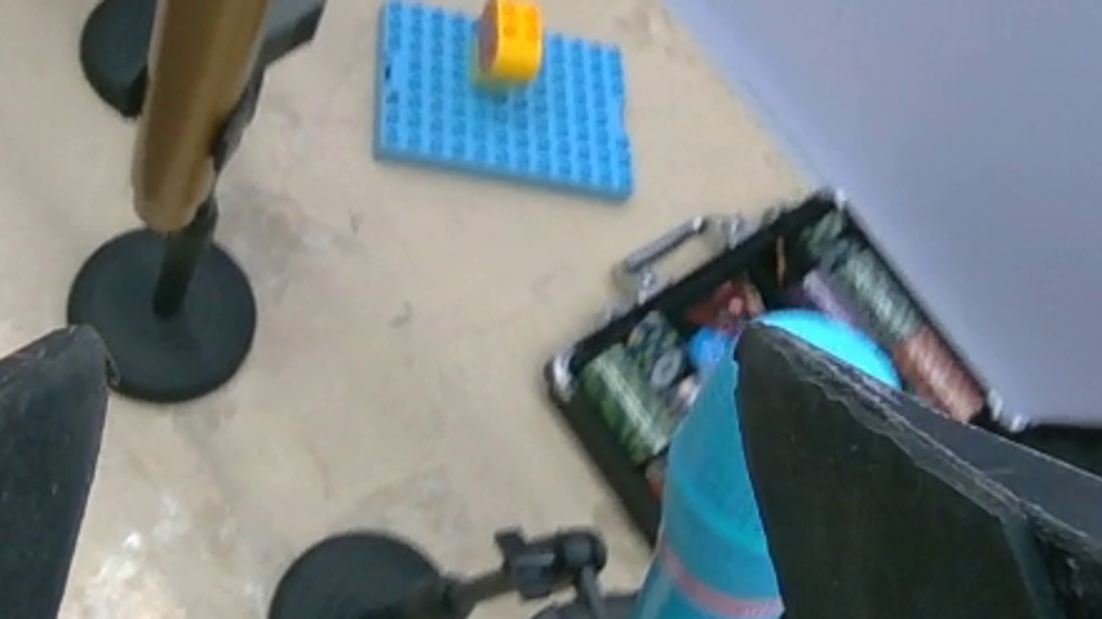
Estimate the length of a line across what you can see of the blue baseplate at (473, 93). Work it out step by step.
Real span ≈ 18.6 cm
Edge pixels: (380, 77), (624, 120)
Span in pixels = √((624 - 380)² + (120 - 77)²) = 248 px
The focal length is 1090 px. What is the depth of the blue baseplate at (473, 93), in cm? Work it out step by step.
Depth = focal length × real span / span in pixels = 1090 × 18.6 / 248 = 81.8 cm
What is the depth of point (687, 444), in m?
0.246
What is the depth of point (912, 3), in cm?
77.7
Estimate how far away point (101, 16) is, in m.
0.715
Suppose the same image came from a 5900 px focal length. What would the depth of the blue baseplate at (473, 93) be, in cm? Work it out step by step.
Depth = focal length × real span / span in pixels = 5900 × 18.6 / 248 = 442.5 cm
